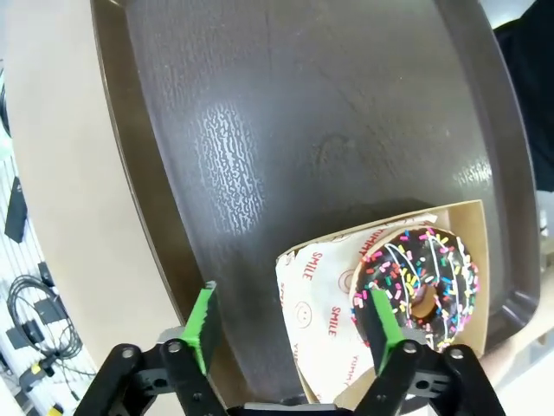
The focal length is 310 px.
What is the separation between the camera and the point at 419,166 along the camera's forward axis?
0.226 metres

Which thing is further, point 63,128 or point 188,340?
point 63,128

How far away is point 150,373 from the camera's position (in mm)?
89

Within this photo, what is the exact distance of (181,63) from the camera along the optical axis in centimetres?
20.0

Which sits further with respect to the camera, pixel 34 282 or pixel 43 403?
pixel 43 403

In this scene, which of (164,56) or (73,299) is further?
(73,299)

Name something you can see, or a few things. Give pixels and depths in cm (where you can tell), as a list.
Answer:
- brown tray (227, 165): 21.4 cm
- sprinkled donut (423, 284): 16.7 cm
- white paper liner (313, 299)

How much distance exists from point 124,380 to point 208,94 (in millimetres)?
185

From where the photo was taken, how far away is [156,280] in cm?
44.3

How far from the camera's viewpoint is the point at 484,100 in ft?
0.735

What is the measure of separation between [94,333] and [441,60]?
2.013 feet

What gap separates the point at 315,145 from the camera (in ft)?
0.712

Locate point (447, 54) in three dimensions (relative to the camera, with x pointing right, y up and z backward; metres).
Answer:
(0.149, 0.141, -0.221)

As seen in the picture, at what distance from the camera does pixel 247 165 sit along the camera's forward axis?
0.215m

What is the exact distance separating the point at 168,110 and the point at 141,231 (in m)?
0.279

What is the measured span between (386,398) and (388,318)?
0.042 meters

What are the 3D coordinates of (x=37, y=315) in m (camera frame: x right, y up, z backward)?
(-0.602, -0.250, -0.595)

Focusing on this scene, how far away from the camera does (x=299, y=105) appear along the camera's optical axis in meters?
0.212
